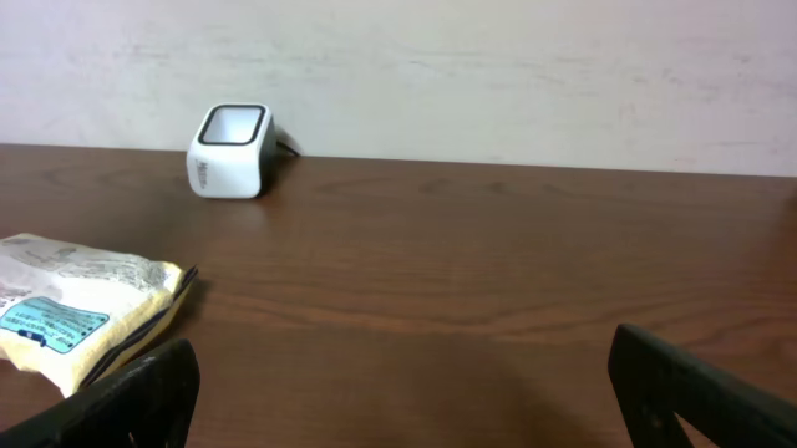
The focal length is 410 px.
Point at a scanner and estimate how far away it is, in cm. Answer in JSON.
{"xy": [231, 149], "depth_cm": 46.9}
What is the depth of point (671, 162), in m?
0.566
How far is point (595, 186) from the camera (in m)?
0.535
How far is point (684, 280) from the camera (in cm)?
37.1
